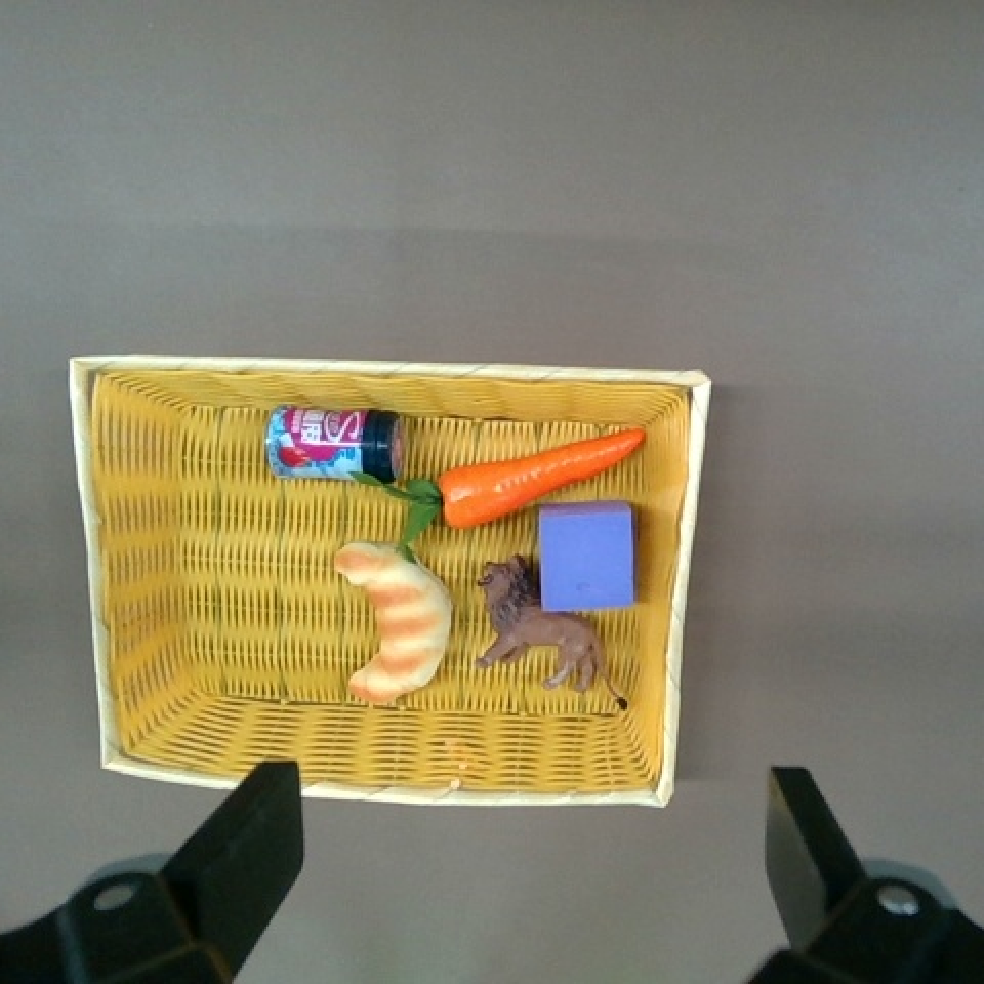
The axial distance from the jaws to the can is 35.0 centimetres.
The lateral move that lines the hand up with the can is 16.7 centimetres left.
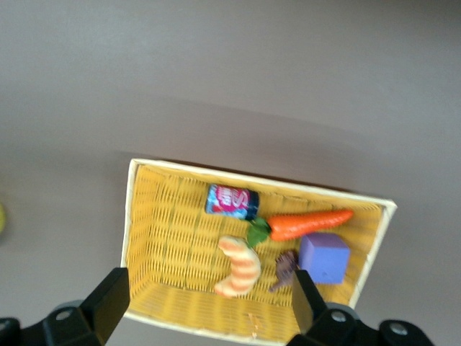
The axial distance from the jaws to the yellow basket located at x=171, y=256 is 32.5 centimetres.
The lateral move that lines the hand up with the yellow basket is 9.5 centimetres left.
